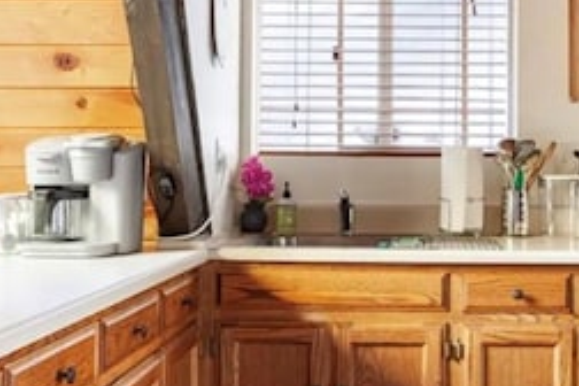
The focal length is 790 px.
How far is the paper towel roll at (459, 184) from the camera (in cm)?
283.8
